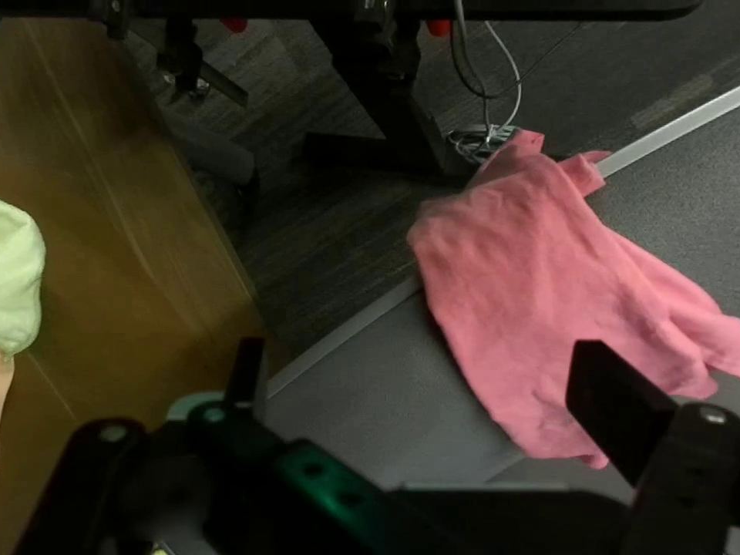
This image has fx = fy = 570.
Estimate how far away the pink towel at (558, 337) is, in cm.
25.2
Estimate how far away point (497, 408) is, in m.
0.278
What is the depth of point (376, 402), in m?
0.292
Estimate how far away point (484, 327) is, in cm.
25.9
